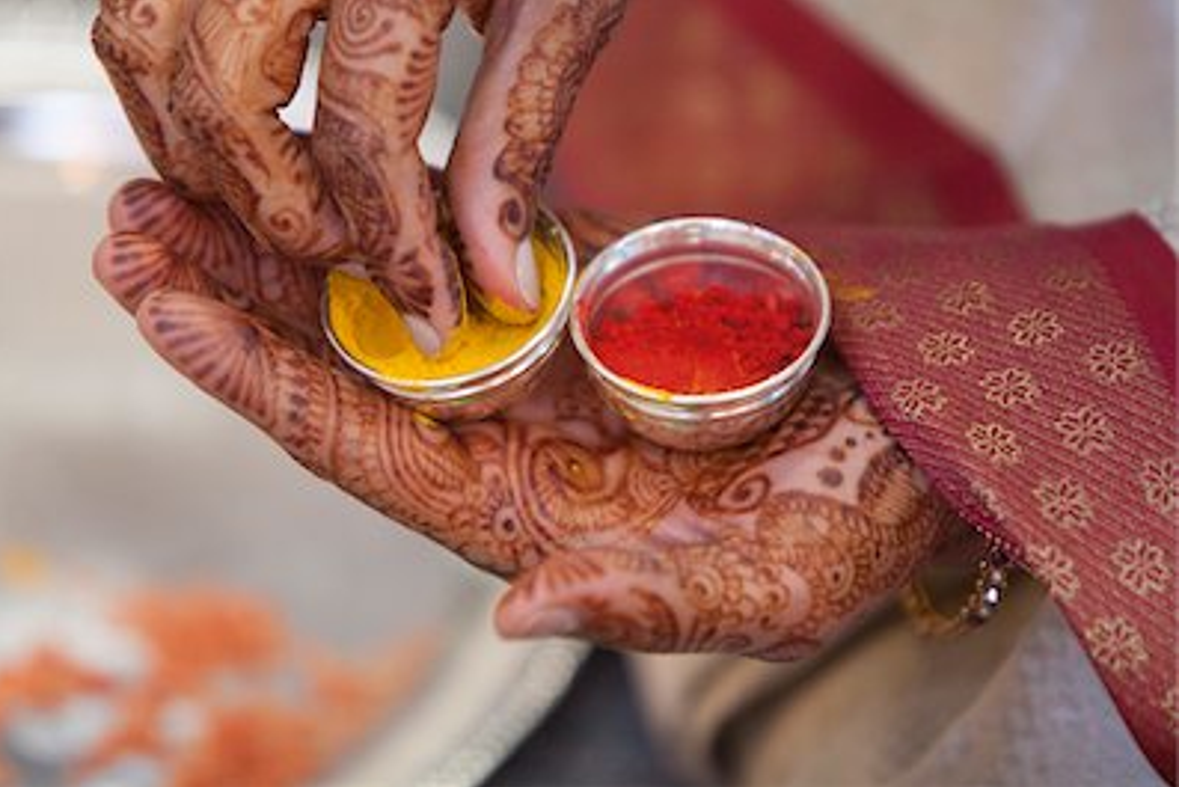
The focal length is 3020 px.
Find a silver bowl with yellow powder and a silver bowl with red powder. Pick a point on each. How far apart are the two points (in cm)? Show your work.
Silver bowl with yellow powder: at (470, 348), depth ~ 64.4 cm
Silver bowl with red powder: at (702, 328), depth ~ 65.5 cm
Difference in the image plane ~ 5.0 cm
Depth difference = 65.5 - 64.4 = 1.1 cm
Total distance = sqrt(difference in the image plane**2 + depth difference**2) = sqrt(5.0**2 + 1.1**2) = 5.1 cm
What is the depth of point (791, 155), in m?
0.860
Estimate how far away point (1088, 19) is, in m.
0.767
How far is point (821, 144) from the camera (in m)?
0.858
